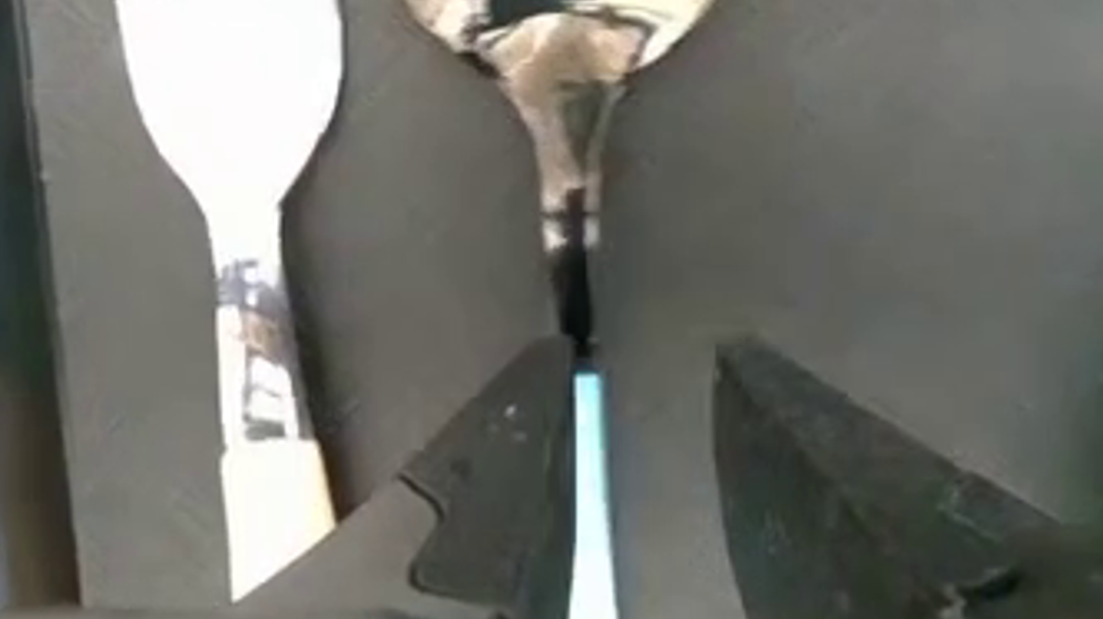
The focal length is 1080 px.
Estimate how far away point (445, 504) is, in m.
0.069
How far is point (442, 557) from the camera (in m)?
0.063
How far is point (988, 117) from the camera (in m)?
0.122
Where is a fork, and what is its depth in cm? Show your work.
Position in the image: (233, 38)
Opposite edges: (135, 97), (338, 49)
Size in pixels = √((338 - 135)² + (97 - 49)²) = 209 px
Real size ≈ 2.4 cm
Distance from the camera = focal length × real size / size in pixels = 1080 × 2.4 / 209 = 12.4 cm
